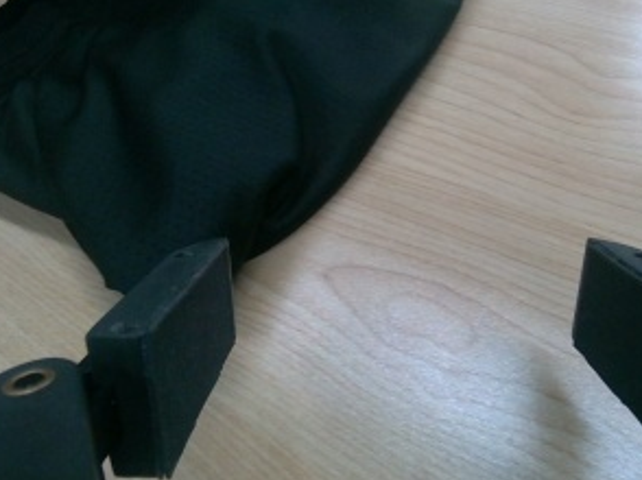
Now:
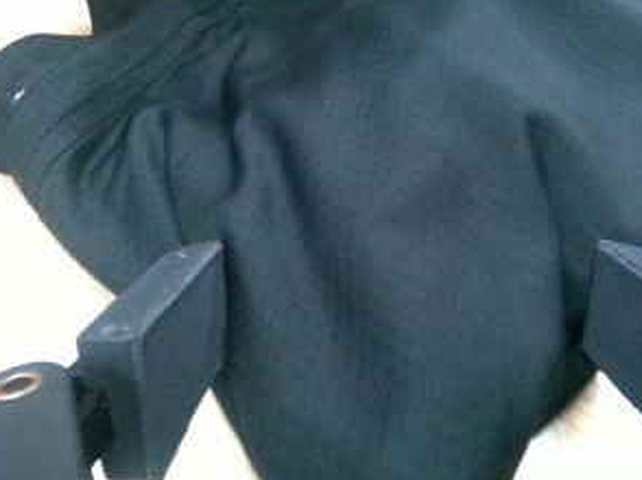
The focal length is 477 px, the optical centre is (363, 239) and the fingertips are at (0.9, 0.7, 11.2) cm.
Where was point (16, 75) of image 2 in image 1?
out of view
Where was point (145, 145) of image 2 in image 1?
[24, 103]
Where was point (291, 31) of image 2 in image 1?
[134, 18]
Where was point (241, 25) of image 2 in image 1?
[98, 20]
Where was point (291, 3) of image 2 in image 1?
[136, 1]
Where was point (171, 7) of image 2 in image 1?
[44, 13]
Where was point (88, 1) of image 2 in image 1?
out of view
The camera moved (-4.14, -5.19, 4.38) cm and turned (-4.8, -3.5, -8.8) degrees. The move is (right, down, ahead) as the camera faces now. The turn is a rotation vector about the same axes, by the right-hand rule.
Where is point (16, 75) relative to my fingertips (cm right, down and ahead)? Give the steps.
In image 1: out of view, so can't triangulate
Depth ≈ 11.7 cm
Right of the camera = (x − centre x) × depth / focal length = (16 − 363) × 11.7 / 477 = -8.5 cm
Down from the camera = (y − centre y) × depth / focal length = (75 − 239) × 11.7 / 477 = -4.0 cm
From the fingertips = (right, down, depth) − fingertips = (-8.5, -4.0, 11.7) − (0.9, 0.7, 11.2) = (-9.4, -4.7, 0.5) cm
Between the fingers? no
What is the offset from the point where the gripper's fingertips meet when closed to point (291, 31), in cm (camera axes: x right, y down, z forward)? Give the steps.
In image 1: (134, 18)
Lens distortion: small
Without the rotation = (134, 18) rotated by (4.8, 3.5, 8.8) degrees = (199, -58)
Shift in x = 199 − 291 = -92 px
Pixels from centre = 199 − 363 = -164 px
Depth = (focal length × move right − pixels from centre × move ahead) / shift = (477 × (-4.14) − (-164) × 4.38) / (-92) = (-1974.78 − (-718.32)) / (-92) = -1256.46 / (-92) = 13.7 cm
Right of the camera = (x − centre x) × depth / focal length = (291 − 363) × 13.7 / 477 = -2.1 cm
Down from the camera = (y − centre y) × depth / focal length = (31 − 239) × 13.7 / 477 = -6.0 cm
From the fingertips = (right, down, depth) − fingertips = (-2.1, -6.0, 13.7) − (0.9, 0.7, 11.2) = (-3.0, -6.7, 2.5) cm
Between the fingers? no
